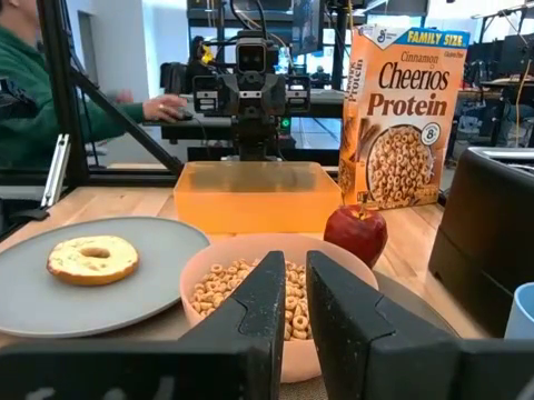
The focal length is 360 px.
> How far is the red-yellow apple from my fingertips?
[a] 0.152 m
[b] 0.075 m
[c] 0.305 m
c
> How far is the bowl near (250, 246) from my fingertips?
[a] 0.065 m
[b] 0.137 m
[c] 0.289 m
c
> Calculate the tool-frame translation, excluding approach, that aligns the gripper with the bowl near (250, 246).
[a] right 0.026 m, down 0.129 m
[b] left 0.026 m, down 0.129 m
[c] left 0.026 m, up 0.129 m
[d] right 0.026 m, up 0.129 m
b
